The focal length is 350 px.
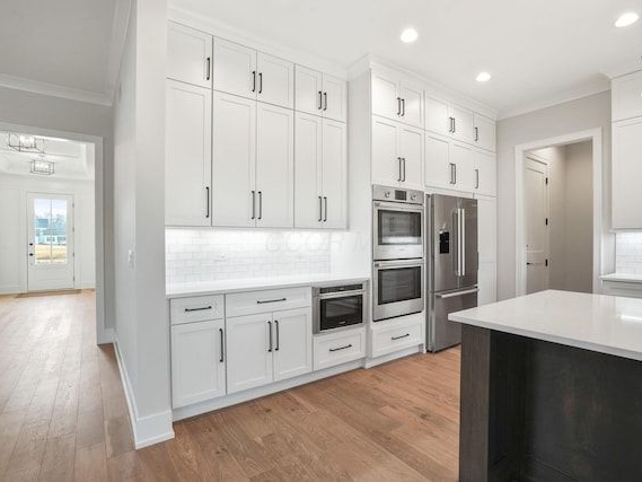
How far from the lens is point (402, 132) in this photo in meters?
3.64

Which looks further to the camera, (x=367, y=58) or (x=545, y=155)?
(x=545, y=155)

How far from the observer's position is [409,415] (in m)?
2.47

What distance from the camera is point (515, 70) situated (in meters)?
3.59

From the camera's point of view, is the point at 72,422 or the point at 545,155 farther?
the point at 545,155

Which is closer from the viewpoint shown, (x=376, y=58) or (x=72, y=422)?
(x=72, y=422)

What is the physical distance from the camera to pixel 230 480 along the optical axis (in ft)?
6.12

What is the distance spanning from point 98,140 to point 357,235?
3.43m

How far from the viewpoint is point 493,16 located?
8.88 ft

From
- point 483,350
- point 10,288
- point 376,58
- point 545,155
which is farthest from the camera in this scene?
point 10,288

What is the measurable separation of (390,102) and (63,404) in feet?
12.8

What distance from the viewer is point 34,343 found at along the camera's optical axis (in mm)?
4384

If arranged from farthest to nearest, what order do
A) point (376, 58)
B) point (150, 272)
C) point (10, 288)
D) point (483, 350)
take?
point (10, 288) > point (376, 58) > point (150, 272) > point (483, 350)

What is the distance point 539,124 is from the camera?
4350 mm

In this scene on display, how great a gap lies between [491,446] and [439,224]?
8.41 ft

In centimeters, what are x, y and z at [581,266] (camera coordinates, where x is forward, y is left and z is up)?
(522, -406, -40)

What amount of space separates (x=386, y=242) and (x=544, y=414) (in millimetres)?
2055

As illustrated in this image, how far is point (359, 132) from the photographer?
3.51 metres

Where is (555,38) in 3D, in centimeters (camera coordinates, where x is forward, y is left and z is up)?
(299, -209, 179)

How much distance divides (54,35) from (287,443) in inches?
151

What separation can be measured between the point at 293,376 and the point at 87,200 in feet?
27.8

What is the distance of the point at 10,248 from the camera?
8.14 m

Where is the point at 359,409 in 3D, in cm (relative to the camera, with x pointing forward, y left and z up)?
(260, -29, -127)
